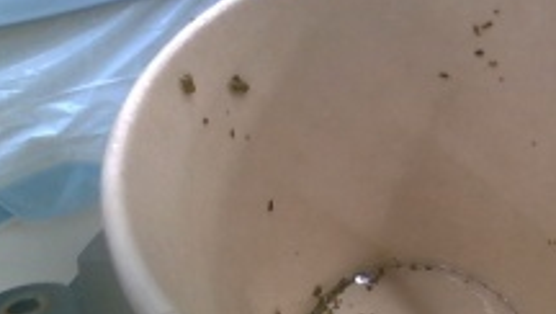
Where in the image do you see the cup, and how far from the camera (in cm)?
[436, 194], 14.8 cm

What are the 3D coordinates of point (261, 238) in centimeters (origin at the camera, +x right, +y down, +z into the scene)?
(-0.3, 1.8, 12.7)

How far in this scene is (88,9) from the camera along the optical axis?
0.493ft

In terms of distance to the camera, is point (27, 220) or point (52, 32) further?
point (27, 220)

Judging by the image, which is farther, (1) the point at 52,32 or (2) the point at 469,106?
(1) the point at 52,32

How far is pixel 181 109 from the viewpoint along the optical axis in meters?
0.090

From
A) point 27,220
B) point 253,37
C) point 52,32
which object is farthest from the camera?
point 27,220

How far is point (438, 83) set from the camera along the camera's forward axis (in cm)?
12.1

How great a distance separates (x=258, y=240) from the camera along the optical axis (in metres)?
0.126

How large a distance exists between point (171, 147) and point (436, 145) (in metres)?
0.073

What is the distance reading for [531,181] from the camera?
0.120 m

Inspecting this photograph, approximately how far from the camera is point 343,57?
0.382ft

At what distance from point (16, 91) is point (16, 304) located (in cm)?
10.2

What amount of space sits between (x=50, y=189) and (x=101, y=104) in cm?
3.9

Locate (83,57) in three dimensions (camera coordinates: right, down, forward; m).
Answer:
(-0.051, -0.027, 0.158)

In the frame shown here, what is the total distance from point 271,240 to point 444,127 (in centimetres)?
4.9

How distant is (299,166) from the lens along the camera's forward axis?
0.131 metres

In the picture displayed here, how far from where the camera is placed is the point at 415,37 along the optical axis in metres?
0.112
